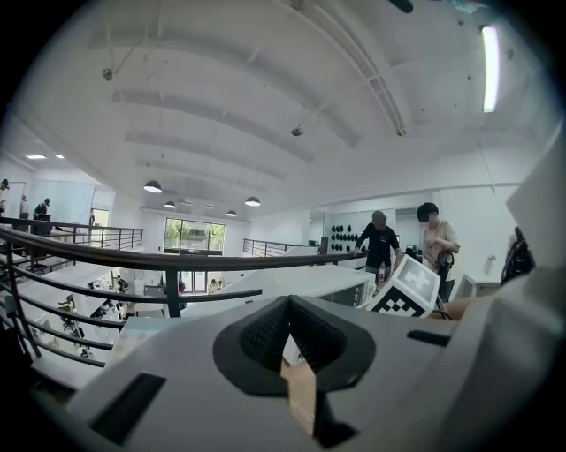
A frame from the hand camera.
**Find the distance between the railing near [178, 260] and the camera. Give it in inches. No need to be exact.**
21

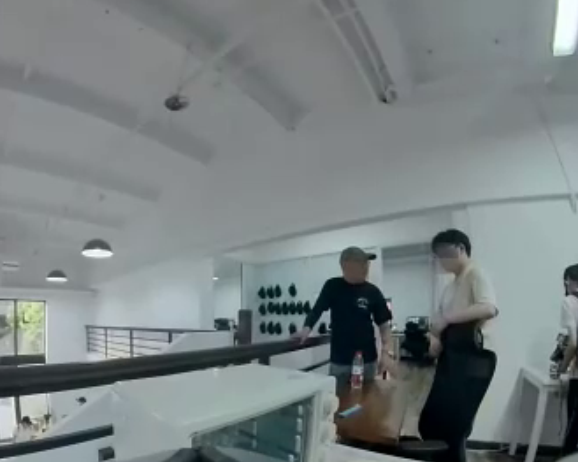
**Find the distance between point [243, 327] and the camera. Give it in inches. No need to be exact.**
133

